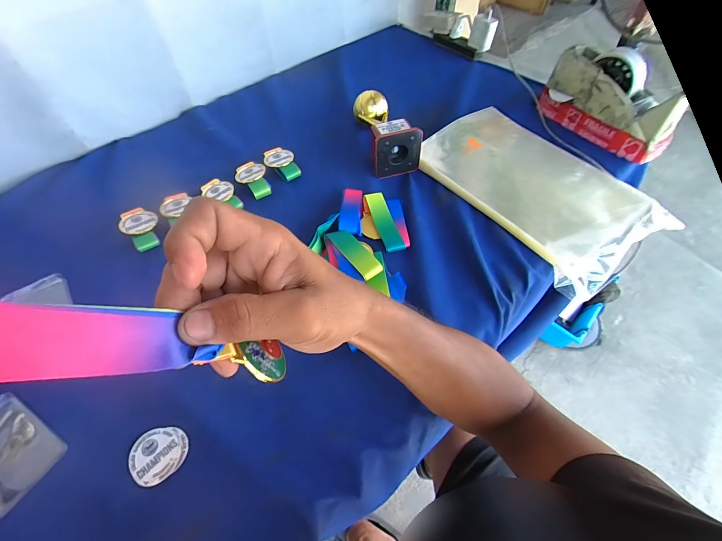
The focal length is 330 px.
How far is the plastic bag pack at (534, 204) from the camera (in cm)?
51.6
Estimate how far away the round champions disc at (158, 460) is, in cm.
32.5
